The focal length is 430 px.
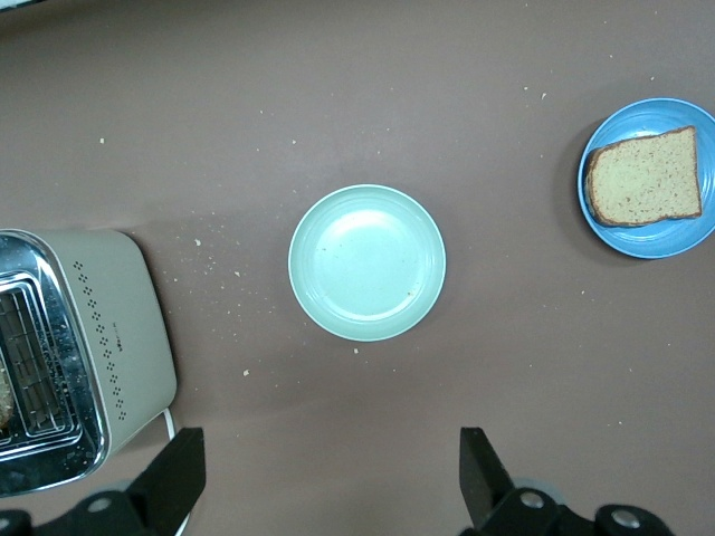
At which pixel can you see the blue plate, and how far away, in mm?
[659,243], 553 mm

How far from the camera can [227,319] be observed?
0.571 m

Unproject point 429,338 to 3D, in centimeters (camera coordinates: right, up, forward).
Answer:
(9.1, -8.8, 57.6)

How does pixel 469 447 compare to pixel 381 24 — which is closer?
pixel 469 447

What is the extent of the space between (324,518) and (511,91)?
0.625m

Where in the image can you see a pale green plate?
(368, 262)

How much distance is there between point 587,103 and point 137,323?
2.014 ft

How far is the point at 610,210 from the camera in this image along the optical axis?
53.8 centimetres

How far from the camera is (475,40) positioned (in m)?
0.540

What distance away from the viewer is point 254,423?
585 mm

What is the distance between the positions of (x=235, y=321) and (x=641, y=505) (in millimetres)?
618

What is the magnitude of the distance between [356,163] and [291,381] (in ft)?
0.983

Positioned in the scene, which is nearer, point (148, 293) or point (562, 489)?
point (148, 293)

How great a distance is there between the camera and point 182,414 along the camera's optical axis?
0.584 meters

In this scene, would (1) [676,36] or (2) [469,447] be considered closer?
(2) [469,447]

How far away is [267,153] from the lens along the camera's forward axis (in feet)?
1.806

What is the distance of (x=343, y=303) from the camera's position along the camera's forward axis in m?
0.563

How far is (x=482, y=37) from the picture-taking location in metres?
0.540

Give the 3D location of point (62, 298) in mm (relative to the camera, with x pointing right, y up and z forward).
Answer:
(-271, -24, 389)
